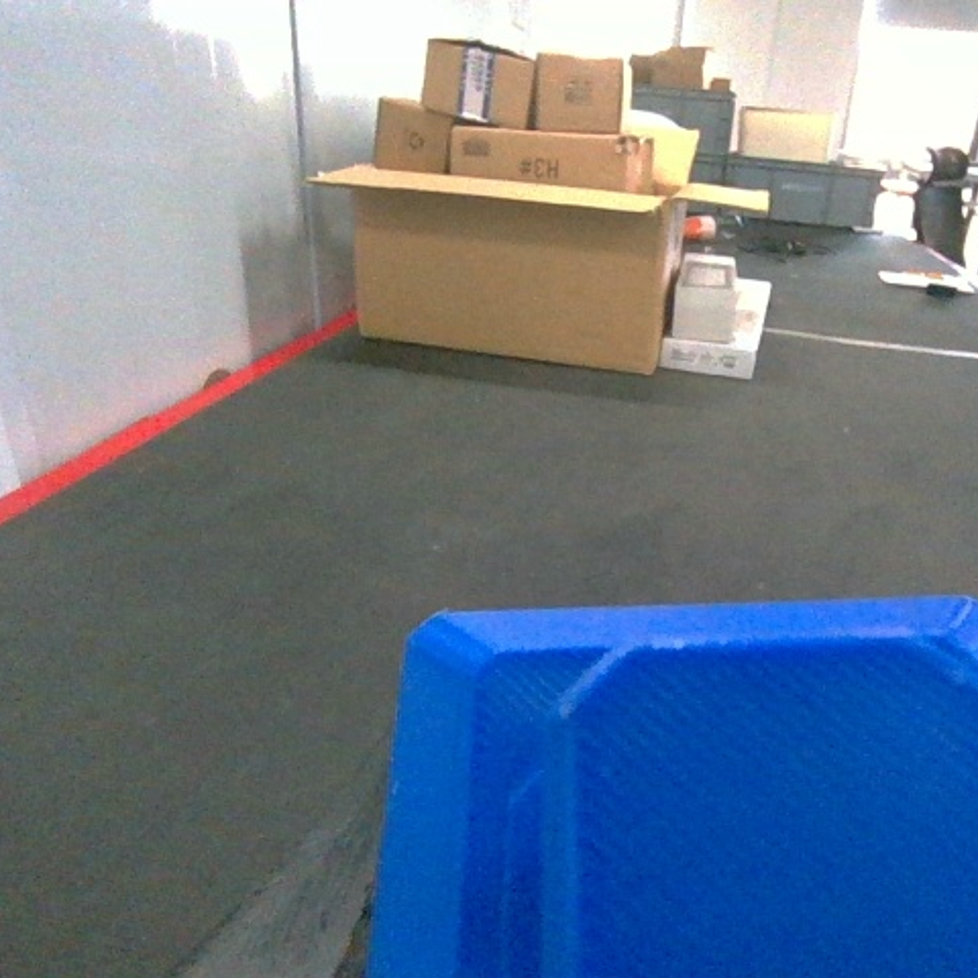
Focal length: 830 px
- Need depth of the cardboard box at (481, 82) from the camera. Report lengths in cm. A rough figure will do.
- 113 centimeters.
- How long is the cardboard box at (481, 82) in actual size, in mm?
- 151 millimeters.
